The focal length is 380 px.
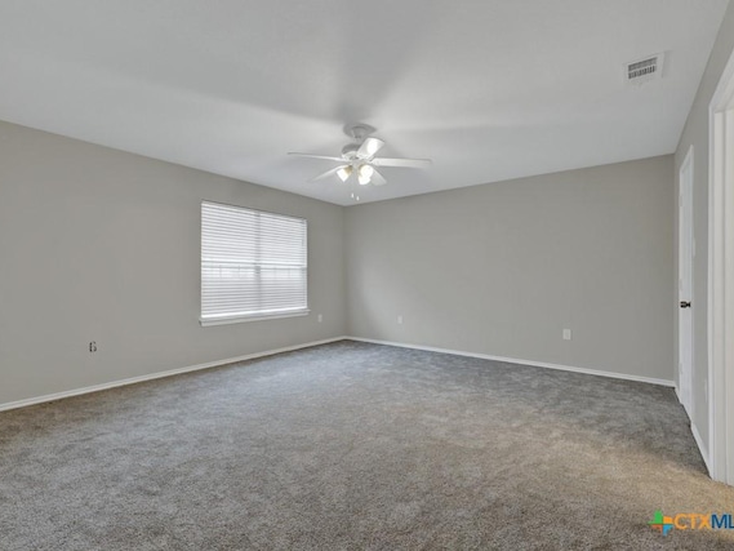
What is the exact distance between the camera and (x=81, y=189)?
3.66 m

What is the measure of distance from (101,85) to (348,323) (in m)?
5.06

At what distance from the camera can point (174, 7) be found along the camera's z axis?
186 centimetres

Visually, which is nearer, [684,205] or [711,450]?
[711,450]

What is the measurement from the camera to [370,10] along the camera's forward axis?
1.91 m

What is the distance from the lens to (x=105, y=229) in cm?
382

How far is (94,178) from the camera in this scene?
3749 millimetres

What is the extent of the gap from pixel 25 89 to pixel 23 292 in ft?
5.69

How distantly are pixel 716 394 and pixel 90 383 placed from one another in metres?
4.97

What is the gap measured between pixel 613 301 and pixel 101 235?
565 centimetres

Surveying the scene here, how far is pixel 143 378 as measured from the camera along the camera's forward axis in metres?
4.09

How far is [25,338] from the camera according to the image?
329 cm

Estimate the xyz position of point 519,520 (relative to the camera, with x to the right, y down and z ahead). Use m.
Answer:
(0.71, 1.15, 1.80)

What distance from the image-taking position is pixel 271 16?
1937 mm

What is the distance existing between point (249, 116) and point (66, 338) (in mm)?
2746

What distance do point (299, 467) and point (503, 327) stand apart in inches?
147

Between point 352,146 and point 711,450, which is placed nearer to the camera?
point 711,450

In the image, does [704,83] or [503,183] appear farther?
[503,183]

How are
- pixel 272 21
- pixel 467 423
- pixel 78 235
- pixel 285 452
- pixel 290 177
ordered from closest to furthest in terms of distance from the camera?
pixel 272 21 < pixel 285 452 < pixel 467 423 < pixel 78 235 < pixel 290 177

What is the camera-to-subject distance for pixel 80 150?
12.0 feet

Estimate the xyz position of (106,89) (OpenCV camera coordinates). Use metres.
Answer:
(-1.88, -1.34, 2.66)

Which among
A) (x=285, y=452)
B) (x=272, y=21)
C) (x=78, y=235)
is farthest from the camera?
(x=78, y=235)

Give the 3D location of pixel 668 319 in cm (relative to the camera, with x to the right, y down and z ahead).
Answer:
(321, 47, 416)
